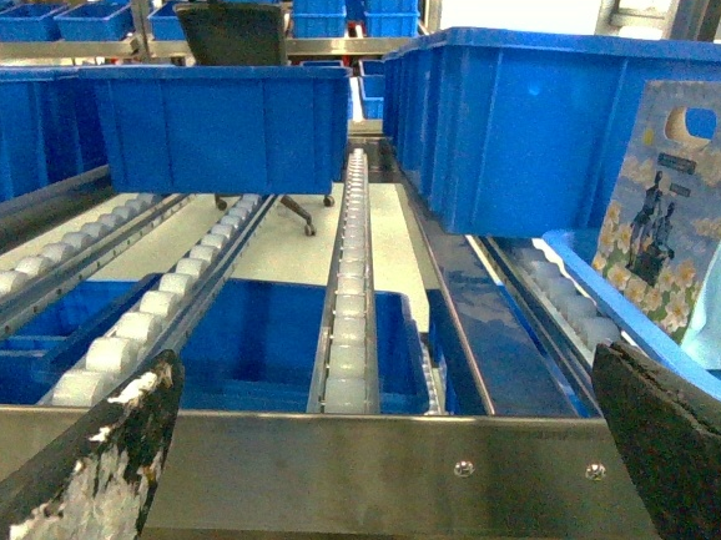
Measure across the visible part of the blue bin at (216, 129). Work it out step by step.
Real size ≈ 31.9 cm
Opposite edges: (103, 129), (345, 131)
Apparent size = √((345 - 103)² + (131 - 129)²) = 242 px
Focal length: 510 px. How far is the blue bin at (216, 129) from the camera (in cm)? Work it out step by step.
Depth = focal length · real size / apparent size = 510 · 31.9 / 242 = 67.2 cm
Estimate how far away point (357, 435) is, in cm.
22.1
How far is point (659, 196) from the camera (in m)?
0.307
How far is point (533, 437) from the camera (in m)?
0.215
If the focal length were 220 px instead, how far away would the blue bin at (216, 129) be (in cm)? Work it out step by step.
Depth = focal length · real size / apparent size = 220 · 31.9 / 242 = 29.0 cm
